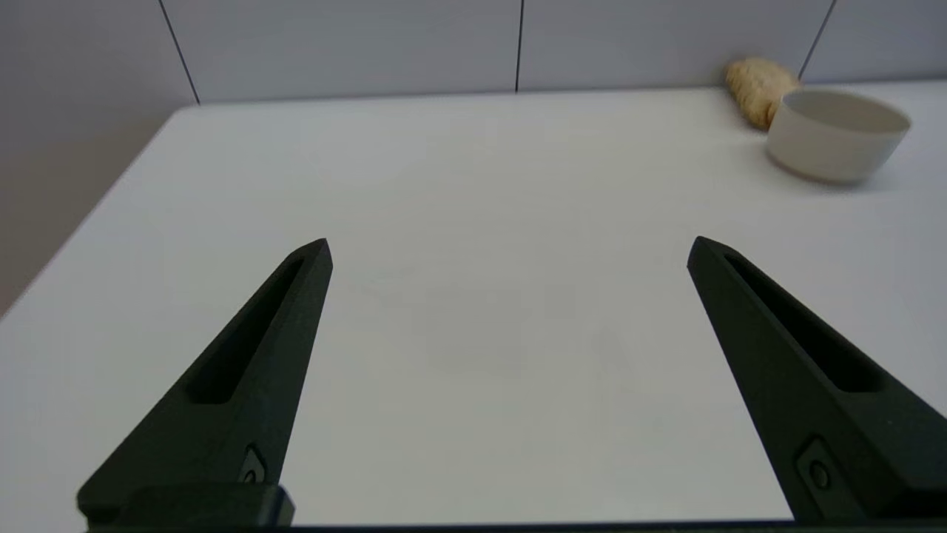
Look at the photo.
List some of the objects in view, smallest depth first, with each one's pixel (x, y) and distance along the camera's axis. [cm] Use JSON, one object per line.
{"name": "white bowl", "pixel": [834, 136], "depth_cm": 44.4}
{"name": "brown bread roll", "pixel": [758, 85], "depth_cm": 56.2}

